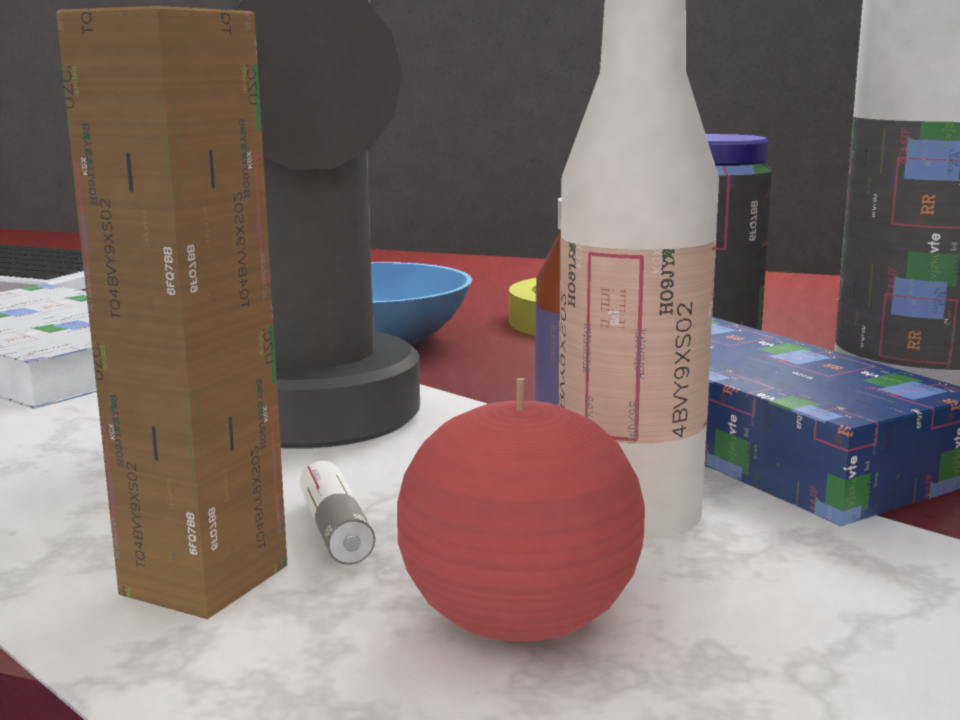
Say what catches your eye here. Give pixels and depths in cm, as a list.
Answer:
- battery (337, 513): 40.9 cm

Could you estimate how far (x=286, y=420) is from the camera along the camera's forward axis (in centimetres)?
52.1

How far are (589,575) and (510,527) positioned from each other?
0.095 feet

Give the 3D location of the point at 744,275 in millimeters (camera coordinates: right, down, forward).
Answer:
(166, -53, 679)

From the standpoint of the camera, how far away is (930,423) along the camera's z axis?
0.450 m

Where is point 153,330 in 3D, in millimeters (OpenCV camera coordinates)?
(-104, -9, 346)

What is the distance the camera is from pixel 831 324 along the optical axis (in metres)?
0.772

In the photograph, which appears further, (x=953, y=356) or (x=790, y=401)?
(x=953, y=356)

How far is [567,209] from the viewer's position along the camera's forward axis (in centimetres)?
41.2

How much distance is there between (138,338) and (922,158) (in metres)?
0.355

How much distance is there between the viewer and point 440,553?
324mm

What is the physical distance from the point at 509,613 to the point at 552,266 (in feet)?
0.680

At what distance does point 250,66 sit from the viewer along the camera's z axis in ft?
1.161

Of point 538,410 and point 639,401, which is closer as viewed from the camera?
point 538,410

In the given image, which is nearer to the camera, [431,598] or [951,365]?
[431,598]

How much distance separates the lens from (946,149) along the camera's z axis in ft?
1.607

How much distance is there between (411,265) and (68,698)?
490mm

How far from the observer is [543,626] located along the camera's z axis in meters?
0.328
